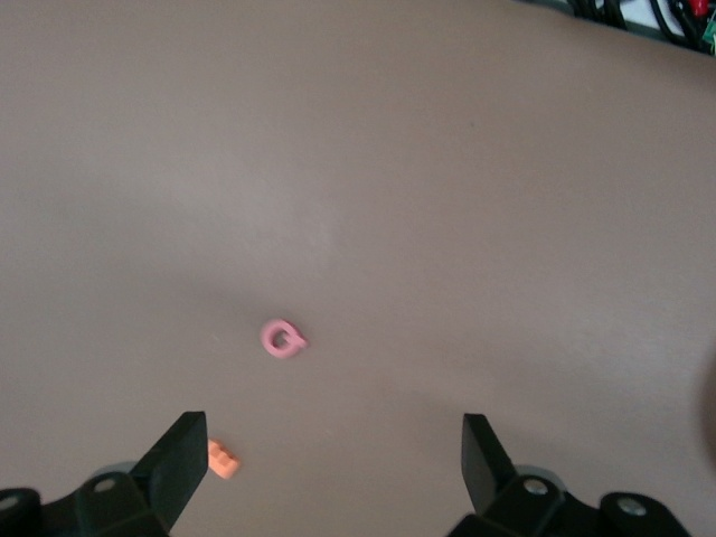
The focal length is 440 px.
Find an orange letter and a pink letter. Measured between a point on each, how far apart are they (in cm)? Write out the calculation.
Orange letter: pixel (223, 460), depth ≈ 39.6 cm
Pink letter: pixel (282, 338), depth ≈ 39.9 cm
Gap in the image plane ≈ 12.4 cm
Depth gap = 39.9 - 39.6 = 0.3 cm
Distance = √(gap in the image plane² + depth gap²) = √(12.4² + 0.3²) = 12.4 cm
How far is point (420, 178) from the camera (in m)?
0.389
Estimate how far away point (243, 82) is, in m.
0.410
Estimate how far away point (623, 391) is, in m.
0.365
